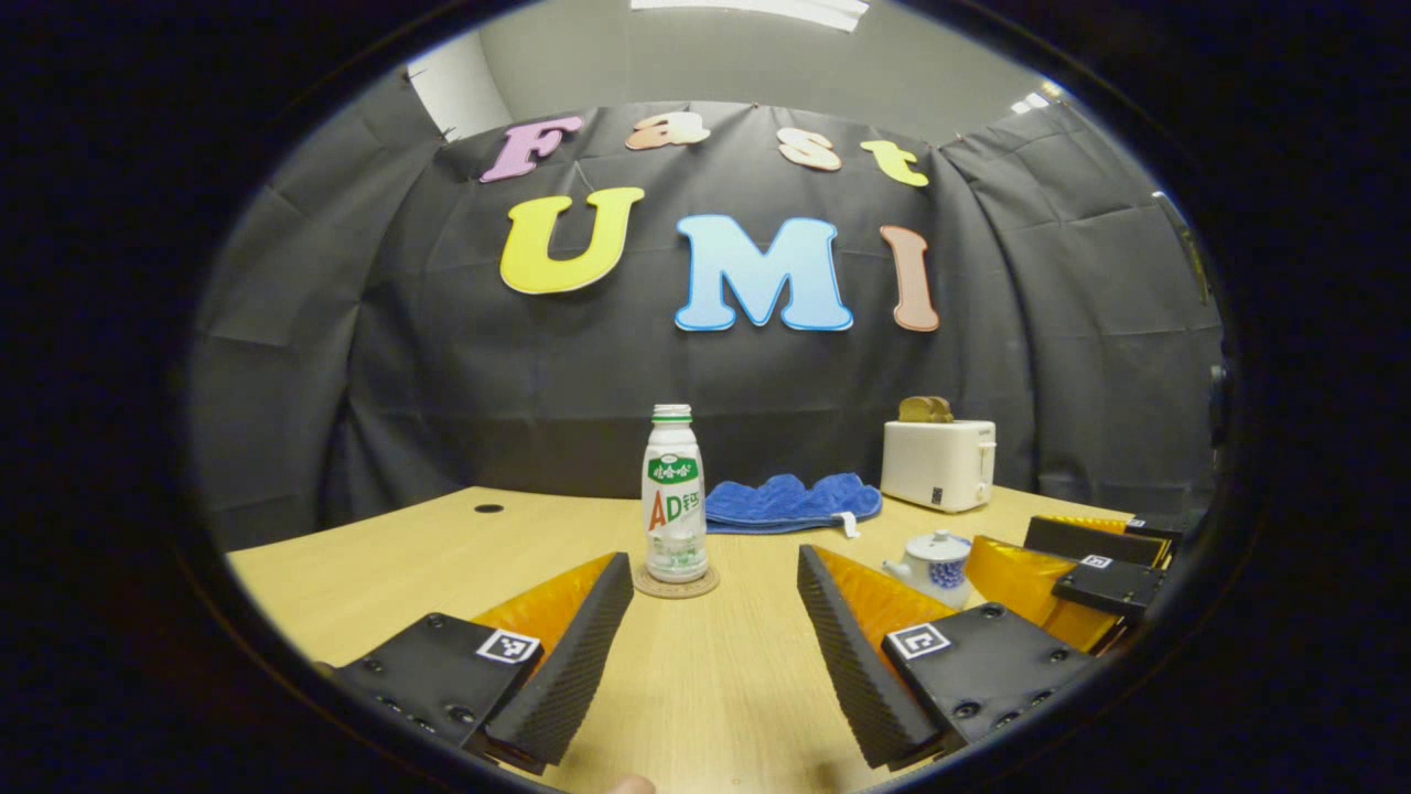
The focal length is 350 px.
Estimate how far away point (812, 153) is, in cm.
68.0
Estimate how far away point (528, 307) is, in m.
0.65
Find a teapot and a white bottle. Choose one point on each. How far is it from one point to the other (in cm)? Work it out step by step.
Teapot: at (934, 565), depth ≈ 19.0 cm
White bottle: at (672, 496), depth ≈ 30.5 cm
Gap in the image plane ≈ 19.9 cm
Depth gap = 30.5 - 19.0 = 11.5 cm
Distance = √(gap in the image plane² + depth gap²) = √(19.9² + 11.5²) = 23.0 cm
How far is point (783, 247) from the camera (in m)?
0.66
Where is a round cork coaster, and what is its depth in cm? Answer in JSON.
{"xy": [675, 590], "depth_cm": 28.9}
